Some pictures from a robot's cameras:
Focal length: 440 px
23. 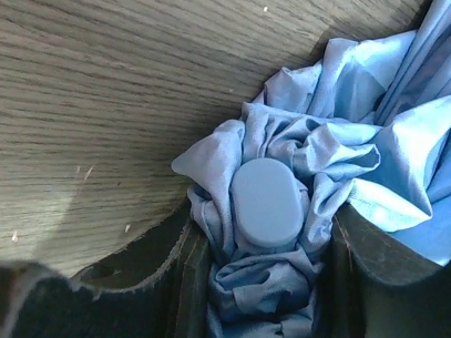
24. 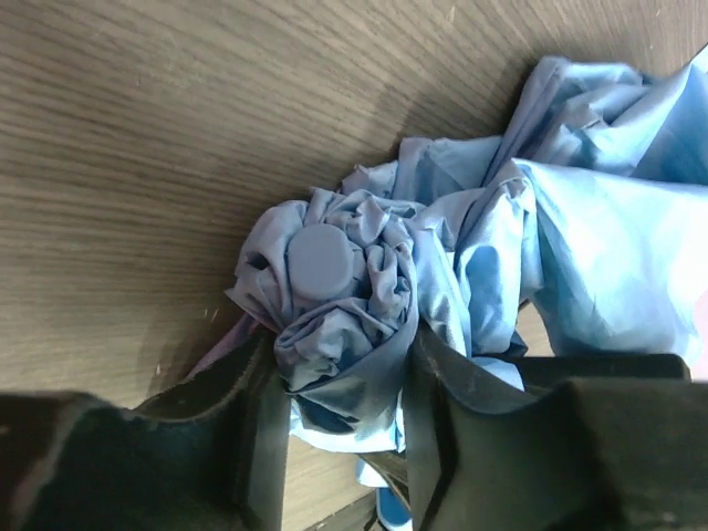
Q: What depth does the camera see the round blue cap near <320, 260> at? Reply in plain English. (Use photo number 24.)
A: Estimated at 11cm.
